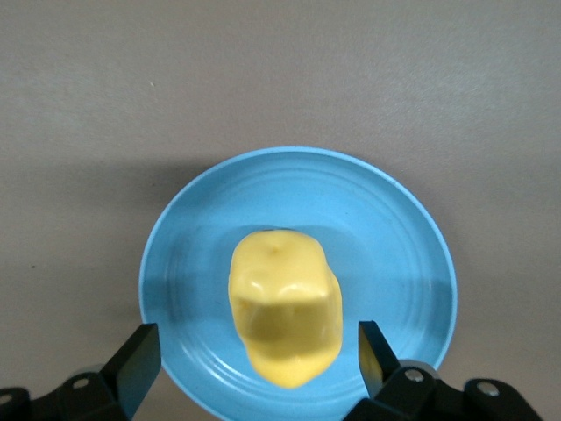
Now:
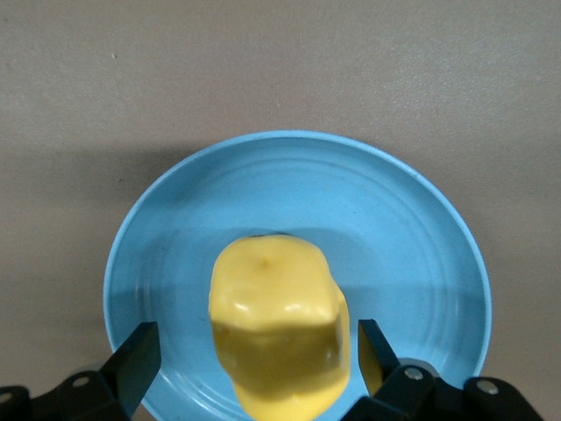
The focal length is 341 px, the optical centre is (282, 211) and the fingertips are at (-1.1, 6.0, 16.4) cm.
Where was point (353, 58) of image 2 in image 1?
[346, 88]
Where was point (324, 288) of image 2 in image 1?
[321, 271]
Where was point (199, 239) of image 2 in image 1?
[219, 234]
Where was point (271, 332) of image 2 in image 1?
[278, 304]
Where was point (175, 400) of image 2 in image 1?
[196, 372]
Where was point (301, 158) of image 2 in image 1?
[304, 168]
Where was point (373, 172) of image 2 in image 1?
[362, 180]
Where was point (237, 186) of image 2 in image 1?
[251, 190]
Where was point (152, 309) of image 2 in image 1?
[176, 293]
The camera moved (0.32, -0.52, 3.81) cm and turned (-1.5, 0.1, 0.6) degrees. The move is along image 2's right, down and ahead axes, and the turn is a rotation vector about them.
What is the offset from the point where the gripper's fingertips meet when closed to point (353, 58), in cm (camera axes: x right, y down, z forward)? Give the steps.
Match in image 1: (346, 88)
Lens distortion: small, but there's too little parallax to triangulate reliably
Depth ≈ 16.1 cm
Right of the camera = (x - centre x) · depth / focal length = (353 - 282) · 16.1 / 341 = 3.4 cm
Down from the camera = (y - centre y) · depth / focal length = (58 - 211) · 16.1 / 341 = -7.2 cm
Offset = (right, down, depth) - fingertips = (3.4, -7.2, 16.1) - (-1.1, 6.0, 16.4) = (4.5, -13.2, -0.3) cm
Between the fingers? no
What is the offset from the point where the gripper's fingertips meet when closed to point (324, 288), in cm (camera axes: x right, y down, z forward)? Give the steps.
Match in image 1: (321, 271)
Lens distortion: small
Without the rotation = (321, 271) rotated by (1.5, -0.1, -0.6) degrees = (321, 261)
Shift in y = 261 - 288 = -27 px
Pixels from centre = 261 - 211 = 50 px
Depth = (focal length · move down - pixels from centre · move ahead) / shift = (341 · (-0.52) - 50 · 3.81) / (-27) = (-177.32 - 190.5) / (-27) = -367.82 / (-27) = 13.6 cm
Right of the camera = (x - centre x) · depth / focal length = (324 - 282) · 13.6 / 341 = 1.7 cm
Down from the camera = (y - centre y) · depth / focal length = (288 - 211) · 13.6 / 341 = 3.1 cm
Offset = (right, down, depth) - fingertips = (1.7, 3.1, 13.6) - (-1.1, 6.0, 16.4) = (2.8, -2.9, -2.8) cm
Between the fingers? no
